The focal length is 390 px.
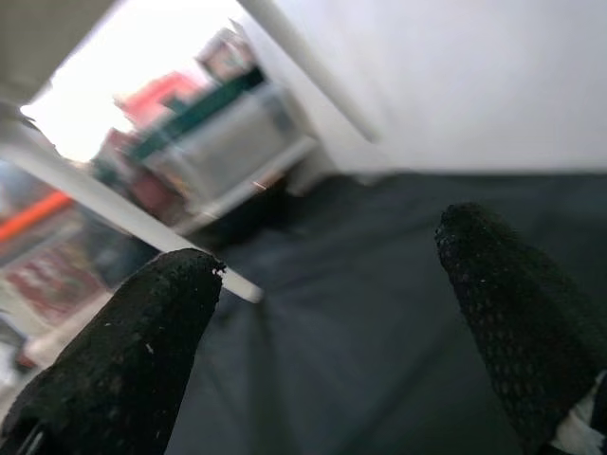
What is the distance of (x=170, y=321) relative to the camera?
0.071 meters

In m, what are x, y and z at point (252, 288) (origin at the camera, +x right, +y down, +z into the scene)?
(-0.083, 0.106, 0.644)

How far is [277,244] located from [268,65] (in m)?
0.371

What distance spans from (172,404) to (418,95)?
551 millimetres

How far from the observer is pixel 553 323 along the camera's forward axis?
0.060 metres

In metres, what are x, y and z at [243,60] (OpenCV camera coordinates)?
(-0.136, -0.382, 0.887)

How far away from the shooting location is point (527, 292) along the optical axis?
0.066 metres

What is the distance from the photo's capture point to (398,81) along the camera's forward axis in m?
0.554

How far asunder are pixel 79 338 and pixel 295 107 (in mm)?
806

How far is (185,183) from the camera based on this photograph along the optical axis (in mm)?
821

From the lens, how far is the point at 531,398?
6.4 cm

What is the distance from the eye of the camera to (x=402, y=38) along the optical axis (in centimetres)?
50.1

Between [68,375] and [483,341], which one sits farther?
[483,341]

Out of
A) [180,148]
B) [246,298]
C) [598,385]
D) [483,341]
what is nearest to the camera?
[598,385]

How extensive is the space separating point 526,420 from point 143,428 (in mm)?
65

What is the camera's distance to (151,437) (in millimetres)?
66

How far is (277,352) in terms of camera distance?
0.486 m

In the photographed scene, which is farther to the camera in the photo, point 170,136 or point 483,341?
point 170,136

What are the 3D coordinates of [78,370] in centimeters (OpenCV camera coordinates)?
(-3.3, 2.2, 5.7)

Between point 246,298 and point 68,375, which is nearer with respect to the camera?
point 68,375

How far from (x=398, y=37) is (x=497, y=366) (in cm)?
51.8

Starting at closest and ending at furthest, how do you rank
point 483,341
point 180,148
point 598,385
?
point 598,385 < point 483,341 < point 180,148
